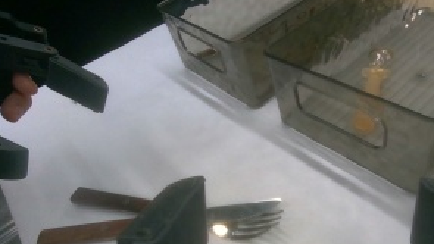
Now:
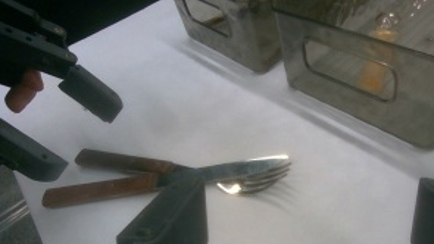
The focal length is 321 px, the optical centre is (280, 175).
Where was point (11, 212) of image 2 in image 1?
[6, 229]
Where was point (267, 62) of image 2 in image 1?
[260, 97]
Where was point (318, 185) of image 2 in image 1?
[310, 231]
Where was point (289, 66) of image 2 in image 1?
[282, 106]
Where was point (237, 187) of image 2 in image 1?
[231, 230]
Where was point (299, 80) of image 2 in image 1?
[292, 118]
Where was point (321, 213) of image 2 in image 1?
out of view
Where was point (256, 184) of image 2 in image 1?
[250, 228]
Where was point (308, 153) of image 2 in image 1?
[301, 196]
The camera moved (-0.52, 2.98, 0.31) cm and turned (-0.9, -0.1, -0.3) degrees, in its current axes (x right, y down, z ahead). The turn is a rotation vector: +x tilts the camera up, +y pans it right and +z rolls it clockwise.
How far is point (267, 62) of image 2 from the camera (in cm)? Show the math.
Same point in image 1: (260, 97)
Lens distortion: small
Corrected for the turn = (260, 97) rotated by (0.9, 0.1, 0.3) degrees = (261, 92)
Shift in y = 92 - 62 = 30 px
Pixels from centre = 92 - 175 = -83 px
Depth = (focal length * move down - pixels from centre * move ahead) / shift = (321 * 2.98 - (-83) * 0.31) / 30 = (956.58 - (-25.73)) / 30 = 982.31 / 30 = 32.7 cm
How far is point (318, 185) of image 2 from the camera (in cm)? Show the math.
Same point in image 1: (310, 231)
Lens distortion: small
Corrected for the turn = (310, 231) rotated by (0.9, 0.1, 0.3) degrees = (310, 226)
Shift in y = 226 - 185 = 41 px
Pixels from centre = 226 - 175 = 51 px
Depth = (focal length * move down - pixels from centre * move ahead) / shift = (321 * 2.98 - 51 * 0.31) / 41 = (956.58 - 15.81) / 41 = 940.77 / 41 = 22.9 cm
